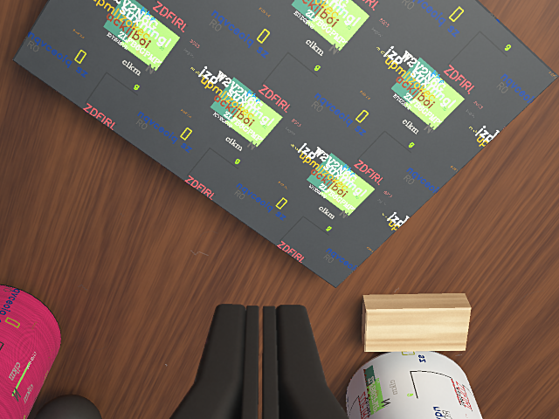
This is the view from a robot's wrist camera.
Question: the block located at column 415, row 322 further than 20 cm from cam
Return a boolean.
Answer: true

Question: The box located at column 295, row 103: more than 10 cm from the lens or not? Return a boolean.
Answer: true

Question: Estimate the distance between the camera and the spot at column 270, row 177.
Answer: 29.5 cm

